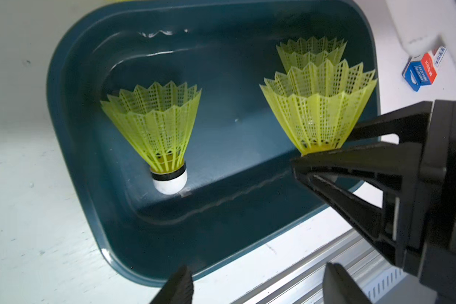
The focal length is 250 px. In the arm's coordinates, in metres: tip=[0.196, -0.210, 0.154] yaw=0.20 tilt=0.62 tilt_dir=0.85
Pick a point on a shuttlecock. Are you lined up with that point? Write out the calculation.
Shuttlecock: pixel (152, 114)
Going straight down, the gripper lands at: (182, 182)
Error right in the picture ≈ -0.027 m
Error up in the picture ≈ 0.058 m
Picture right, in the arm's axes = (cos(yaw), sin(yaw)) = (cos(0.20), sin(0.20)) = (0.980, 0.199)
Picture up, in the arm's axes = (-sin(yaw), cos(yaw)) = (-0.199, 0.980)
Move = error right * picture right + error up * picture up = -0.027 * (0.980, 0.199) + 0.058 * (-0.199, 0.980) = (-0.038, 0.051) m
Goal = tip + move = (0.196, -0.210) + (-0.038, 0.051) = (0.158, -0.159) m
Length of the move = sqrt((-0.038)^2 + 0.051^2) = 0.064 m
Lined up (within 0.02 m)? 0.064 >= 0.02, so no
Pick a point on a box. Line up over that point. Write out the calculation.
Box: pixel (421, 68)
Going straight down, the gripper lands at: (182, 182)
Error right in the picture ≈ 0.332 m
Error up in the picture ≈ 0.113 m
Picture right, in the arm's axes = (cos(yaw), sin(yaw)) = (cos(0.20), sin(0.20)) = (0.980, 0.199)
Picture up, in the arm's axes = (-sin(yaw), cos(yaw)) = (-0.199, 0.980)
Move = error right * picture right + error up * picture up = 0.332 * (0.980, 0.199) + 0.113 * (-0.199, 0.980) = (0.303, 0.177) m
Goal = tip + move = (0.196, -0.210) + (0.303, 0.177) = (0.499, -0.033) m
Length of the move = sqrt(0.303^2 + 0.177^2) = 0.351 m
Lined up already (within 0.02 m)? 0.351 >= 0.02, so no
